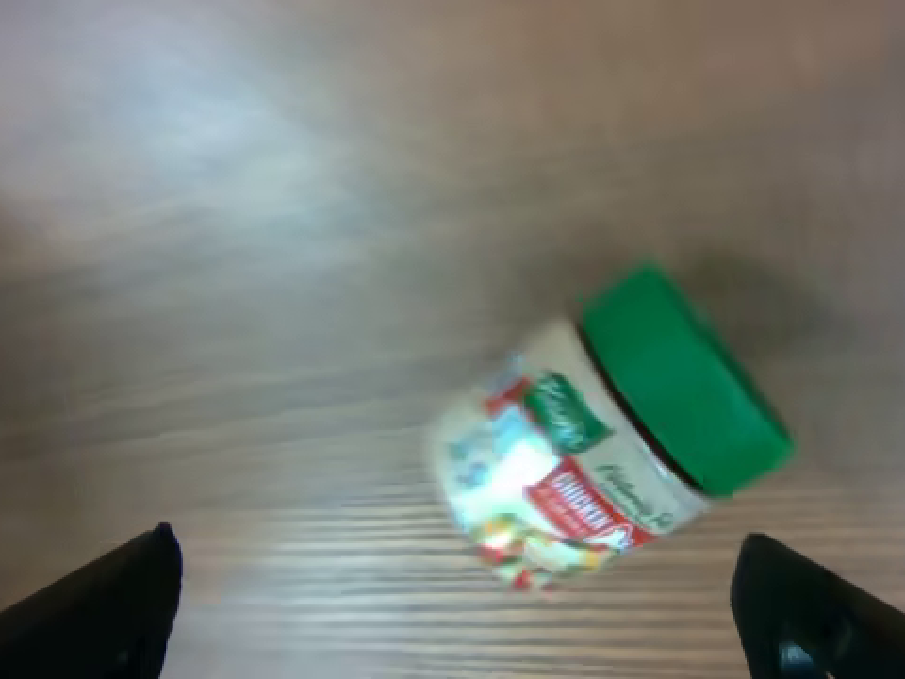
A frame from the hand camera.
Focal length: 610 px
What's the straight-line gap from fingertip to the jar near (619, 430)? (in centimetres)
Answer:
6.2
